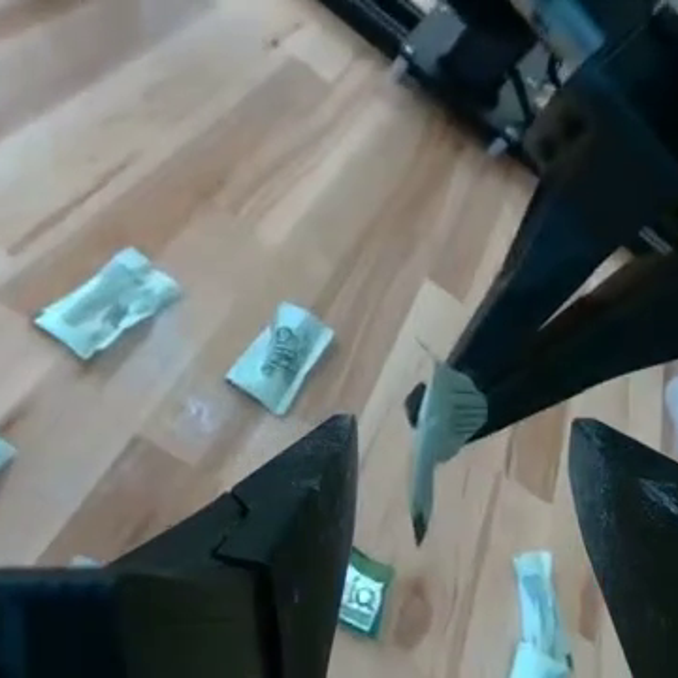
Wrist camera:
| the pale green-and-white packet seen at column 130, row 290 physical width (centimetres) | 2.8 |
| longest side of the pale green-and-white packet seen at column 130, row 290 (centimetres) | 5.7 |
| the green packet seen at column 368, row 575 → the pale green-and-white packet seen at column 130, row 290 length (centimetres) | 17.3 |
| estimated depth of the green packet seen at column 368, row 575 (centimetres) | 27.9 |
